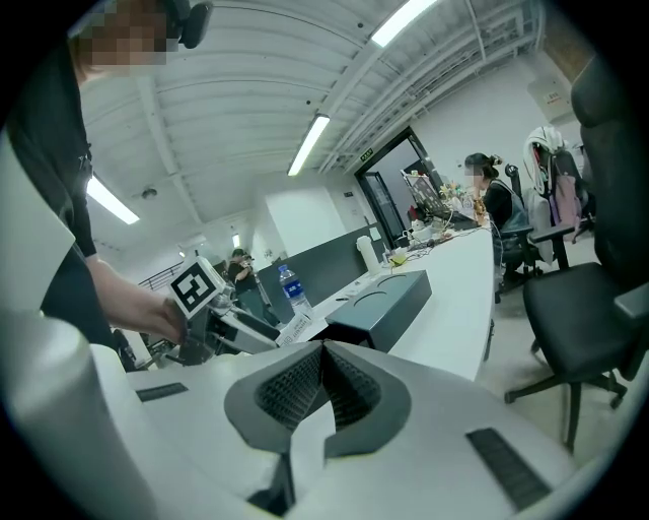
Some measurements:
Which of the two, pixel (x=234, y=318) or the dark teal container seen at (x=382, y=300), is further from the camera? Answer in JSON. Answer: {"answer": "dark teal container seen at (x=382, y=300)"}
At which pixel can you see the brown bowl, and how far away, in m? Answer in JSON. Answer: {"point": null, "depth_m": null}
